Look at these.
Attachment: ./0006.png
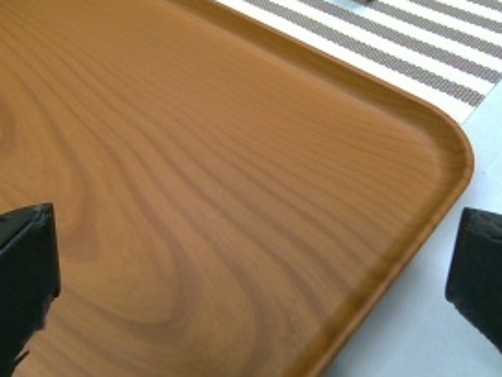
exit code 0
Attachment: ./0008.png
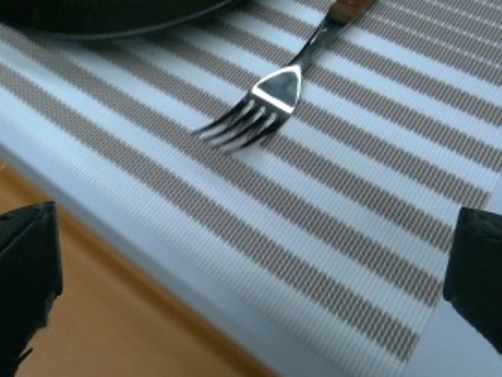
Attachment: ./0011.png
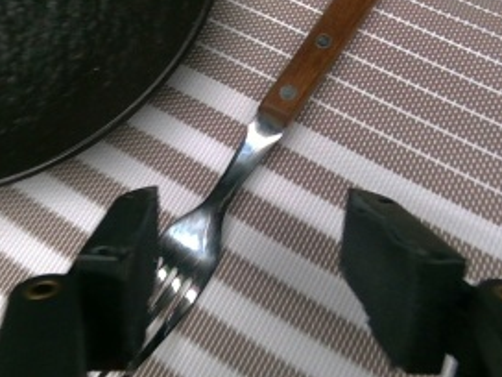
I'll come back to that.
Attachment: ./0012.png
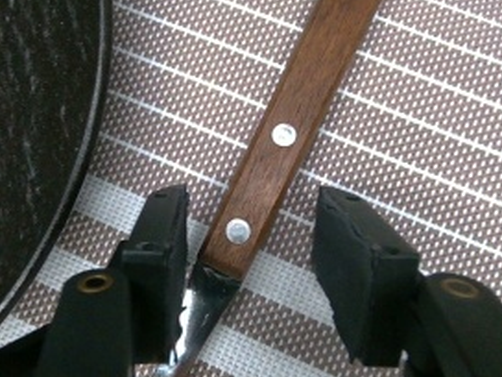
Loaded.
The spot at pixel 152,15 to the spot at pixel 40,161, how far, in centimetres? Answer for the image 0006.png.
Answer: Going straight from the spot at pixel 152,15 to the spot at pixel 40,161 covers 12.4 cm.
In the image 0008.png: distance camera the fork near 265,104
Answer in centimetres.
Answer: The camera sees the fork near 265,104 at a depth of 19.2 cm.
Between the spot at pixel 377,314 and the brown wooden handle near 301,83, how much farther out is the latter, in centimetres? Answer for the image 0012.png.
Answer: Taking the spot at pixel 377,314 as the reference, the brown wooden handle near 301,83 is farther away by 2.4 cm.
